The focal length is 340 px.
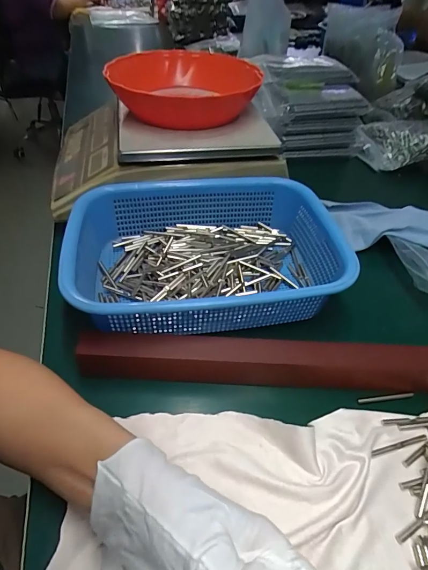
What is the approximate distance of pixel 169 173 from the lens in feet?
1.386

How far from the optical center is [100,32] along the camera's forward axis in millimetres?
1211

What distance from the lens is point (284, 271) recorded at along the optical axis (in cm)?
42.6

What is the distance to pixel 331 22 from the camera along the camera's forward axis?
0.793m

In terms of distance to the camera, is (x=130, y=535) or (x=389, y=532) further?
(x=389, y=532)

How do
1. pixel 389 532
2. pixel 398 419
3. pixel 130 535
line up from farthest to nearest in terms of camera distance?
pixel 398 419
pixel 389 532
pixel 130 535

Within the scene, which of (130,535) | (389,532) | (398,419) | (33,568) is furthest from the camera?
(398,419)

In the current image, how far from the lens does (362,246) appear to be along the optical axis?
0.456m

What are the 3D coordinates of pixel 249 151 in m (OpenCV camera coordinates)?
(0.044, -0.166, 0.427)

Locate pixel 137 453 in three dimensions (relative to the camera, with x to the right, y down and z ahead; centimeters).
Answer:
(-4.5, 9.9, 20.2)

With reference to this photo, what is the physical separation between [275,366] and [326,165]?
49.0 centimetres

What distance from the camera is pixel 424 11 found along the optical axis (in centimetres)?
111.6

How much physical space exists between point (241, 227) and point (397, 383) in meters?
0.268

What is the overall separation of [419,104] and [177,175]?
1.886 feet

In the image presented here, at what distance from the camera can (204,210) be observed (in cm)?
45.7

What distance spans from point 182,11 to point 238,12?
19.2 cm

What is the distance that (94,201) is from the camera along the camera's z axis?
1.354ft

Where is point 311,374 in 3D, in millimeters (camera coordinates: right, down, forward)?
(87, 80, 305)

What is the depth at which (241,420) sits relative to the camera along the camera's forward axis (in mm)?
296

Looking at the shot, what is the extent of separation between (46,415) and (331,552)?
21.6cm

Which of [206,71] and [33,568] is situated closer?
[33,568]

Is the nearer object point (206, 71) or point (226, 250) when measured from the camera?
point (226, 250)

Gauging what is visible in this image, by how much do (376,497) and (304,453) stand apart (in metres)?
0.059
